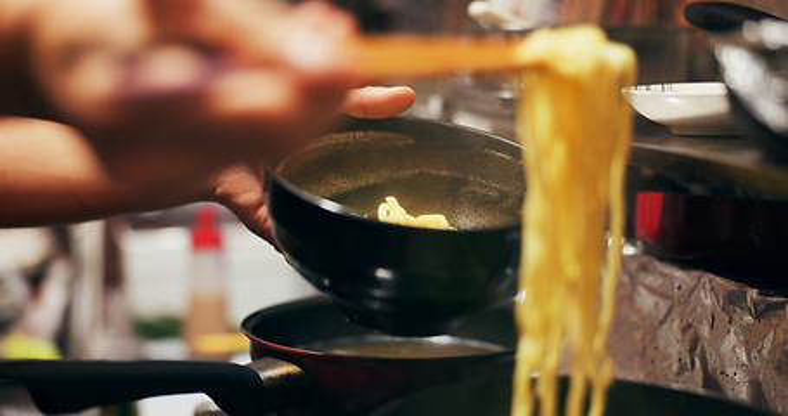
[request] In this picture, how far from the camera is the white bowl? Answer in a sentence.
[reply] The camera is 115.6 cm from the white bowl.
